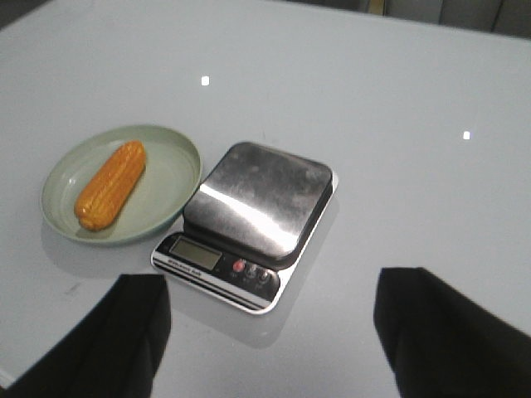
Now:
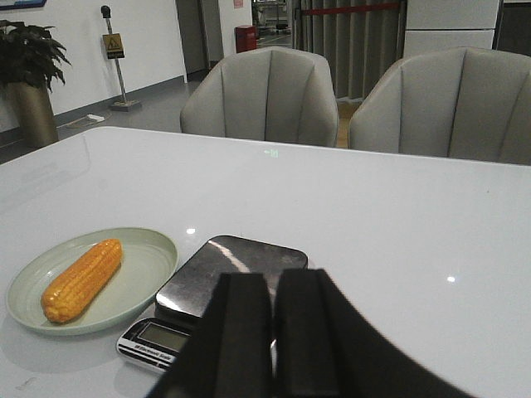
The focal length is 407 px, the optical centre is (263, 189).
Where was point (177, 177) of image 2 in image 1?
[192, 58]
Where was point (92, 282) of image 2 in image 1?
[120, 191]
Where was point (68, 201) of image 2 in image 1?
[80, 85]
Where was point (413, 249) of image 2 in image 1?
[442, 157]
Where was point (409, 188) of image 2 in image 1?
[447, 79]
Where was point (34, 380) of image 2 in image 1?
[79, 284]
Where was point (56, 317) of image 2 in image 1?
[91, 227]
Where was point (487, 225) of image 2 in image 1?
[525, 131]
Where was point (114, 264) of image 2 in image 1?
[139, 168]
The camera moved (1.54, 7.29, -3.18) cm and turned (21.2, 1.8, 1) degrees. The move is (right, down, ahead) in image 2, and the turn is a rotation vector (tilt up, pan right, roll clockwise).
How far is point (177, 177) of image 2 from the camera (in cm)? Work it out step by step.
Same point in image 1: (192, 58)
Lens distortion: small
Corrected for the turn = (192, 58) rotated by (-21.2, -1.8, -1) degrees = (181, 214)
Disparity in y = 214 − 177 = 37 px
Pixels from centre = 214 − 189 = 25 px
Depth = (focal length × move down − pixels from centre × move ahead) / disparity = (407 × 7.29 − 25 × (-3.18)) / 37 = (2967.03 − (-79.5)) / 37 = 3046.53 / 37 = 82.3 cm
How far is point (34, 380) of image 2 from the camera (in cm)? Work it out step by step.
Same point in image 1: (79, 284)
Lens distortion: small
Corrected for the turn = (79, 284) rotated by (-21.2, -1.8, -1) degrees = (31, 475)
Disparity in y = 475 − 380 = 95 px
Pixels from centre = 475 − 189 = 286 px
Depth = (focal length × move down − pixels from centre × move ahead) / disparity = (407 × 7.29 − 286 × (-3.18)) / 95 = (2967.03 − (-909.48)) / 95 = 3876.51 / 95 = 40.8 cm
